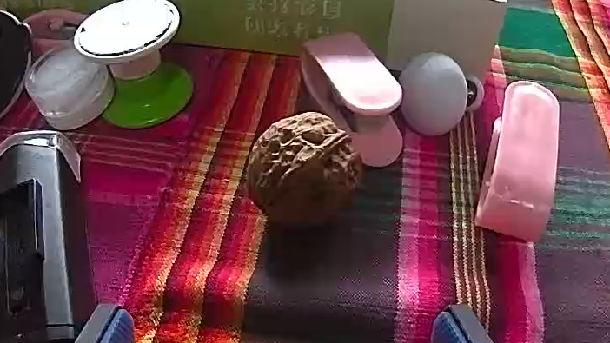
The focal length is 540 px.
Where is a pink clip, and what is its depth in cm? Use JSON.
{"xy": [352, 88], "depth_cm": 14.8}
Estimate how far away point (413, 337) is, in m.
0.121
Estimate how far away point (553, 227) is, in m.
0.142
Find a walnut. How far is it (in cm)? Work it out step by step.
Position in the image: (304, 166)
Opposite edges: (262, 210), (342, 130)
Apparent size = sqrt((342 - 262)**2 + (210 - 130)**2) = 113 px
Actual size ~ 2.8 cm
Distance from the camera = focal length * actual size / apparent size = 540 * 2.8 / 113 = 13.4 cm
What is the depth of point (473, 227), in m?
0.143
